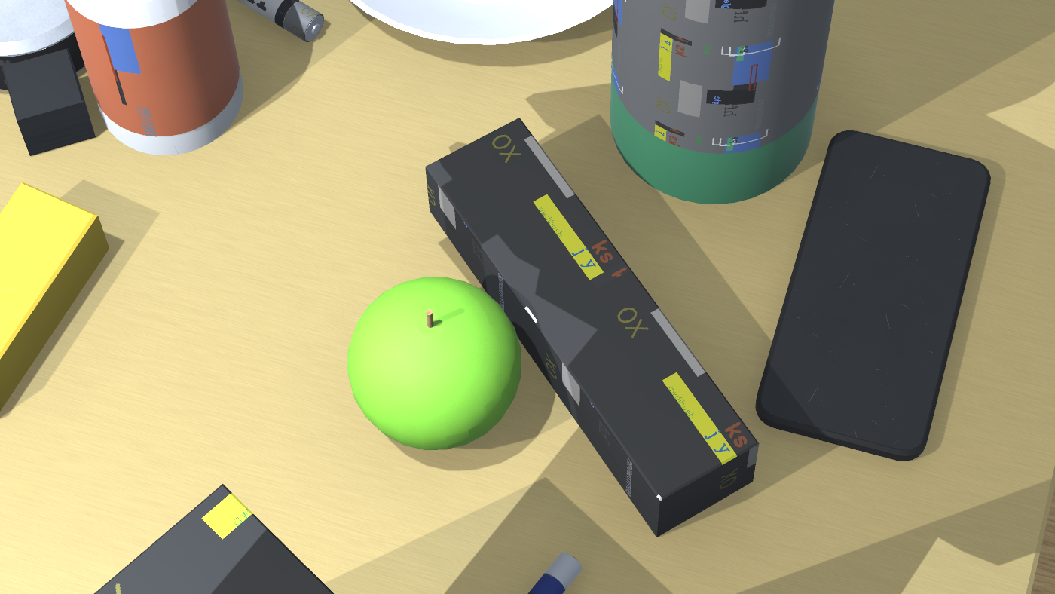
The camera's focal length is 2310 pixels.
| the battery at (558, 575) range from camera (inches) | 35.1 |
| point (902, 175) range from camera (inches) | 38.6 |
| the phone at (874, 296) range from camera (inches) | 37.5 |
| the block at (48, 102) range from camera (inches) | 38.6 |
